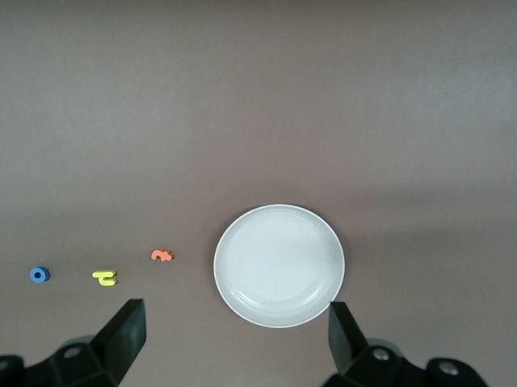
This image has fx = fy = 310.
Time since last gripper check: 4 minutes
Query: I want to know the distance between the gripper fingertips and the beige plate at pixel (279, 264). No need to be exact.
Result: 33cm
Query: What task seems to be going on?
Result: Picking up small colourful pieces
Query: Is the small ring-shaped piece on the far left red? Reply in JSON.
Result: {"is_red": false, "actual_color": "blue"}
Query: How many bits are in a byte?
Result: Eight bits
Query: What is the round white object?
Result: A plate
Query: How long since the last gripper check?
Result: 4 minutes
